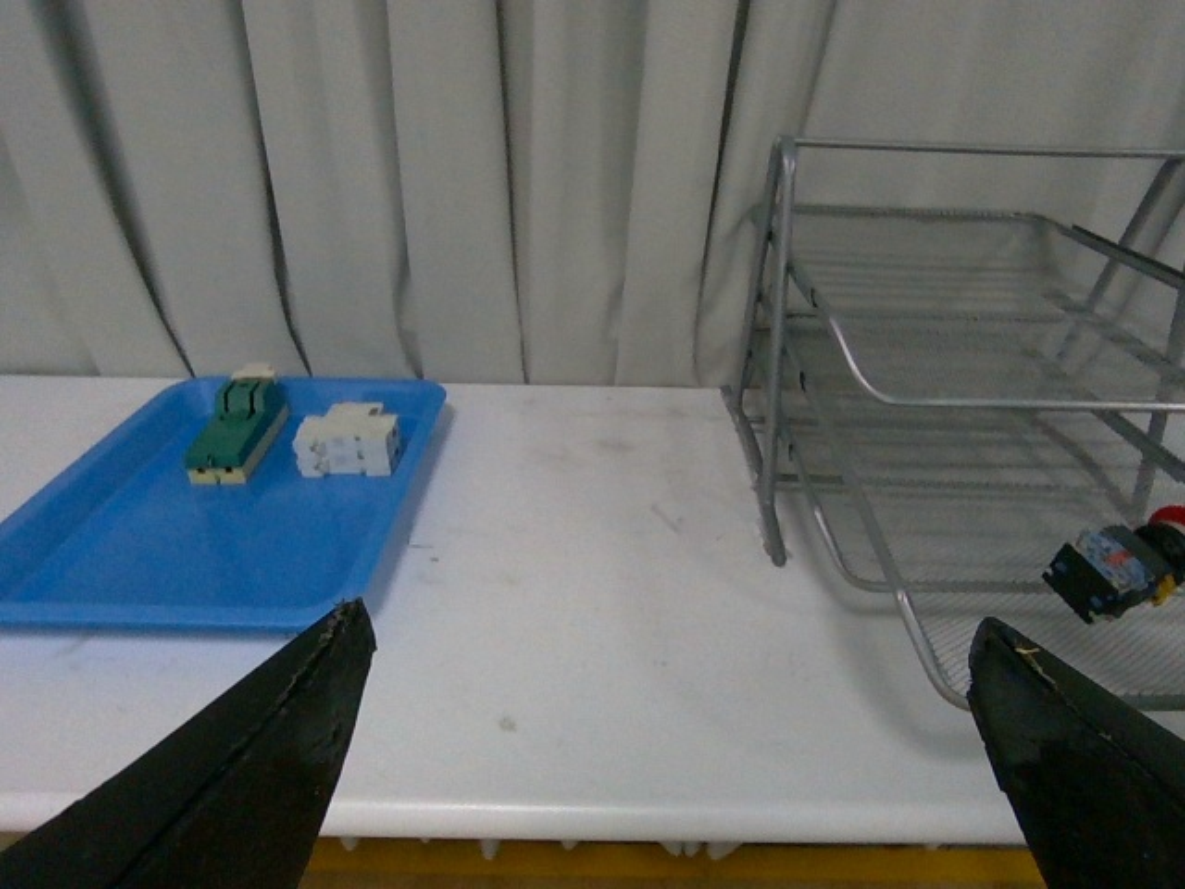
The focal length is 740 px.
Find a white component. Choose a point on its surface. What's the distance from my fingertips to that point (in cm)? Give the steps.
Where the fingertips would meet: pixel (656, 611), depth ≈ 10.2 cm
White component: pixel (347, 441), depth ≈ 57.8 cm
Ahead = object depth - fingertip depth = 57.8 - 10.2 = 47.6 cm
Right of the fingertips ≈ -20.0 cm
Down from the fingertips ≈ -3.2 cm
Total distance = sqrt(ahead^2 + right^2 + down^2) = sqrt(47.6^2 + (-20.0)^2 + (-3.2)^2) = 51.7 cm
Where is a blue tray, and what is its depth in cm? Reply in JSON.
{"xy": [112, 556], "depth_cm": 51.6}
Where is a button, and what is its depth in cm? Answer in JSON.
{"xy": [1111, 560], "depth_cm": 32.5}
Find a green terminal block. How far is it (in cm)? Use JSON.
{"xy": [234, 426], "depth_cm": 60.4}
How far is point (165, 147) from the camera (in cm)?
61.0
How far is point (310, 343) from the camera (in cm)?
71.2
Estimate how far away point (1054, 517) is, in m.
0.557
